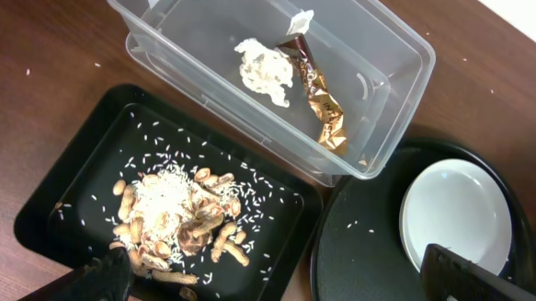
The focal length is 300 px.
What is the two-direction offset between the gripper axis and the round black tray at (365,276)? Reply in plain English. -> You'd go 0.115 meters right and 0.246 meters down.
By how much should the gripper move forward to bring its tips level with the round black tray at (365,276)? Reply in plain English. -> Approximately 0.215 meters.
